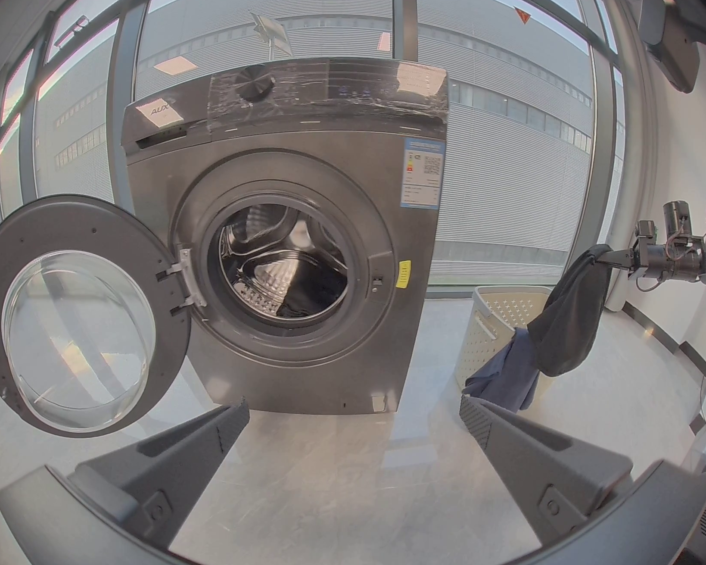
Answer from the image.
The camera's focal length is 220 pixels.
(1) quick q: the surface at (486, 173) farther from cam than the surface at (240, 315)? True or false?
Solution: true
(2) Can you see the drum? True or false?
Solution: true
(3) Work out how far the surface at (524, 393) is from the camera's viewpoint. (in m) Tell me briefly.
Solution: Looks like 0.450 m.
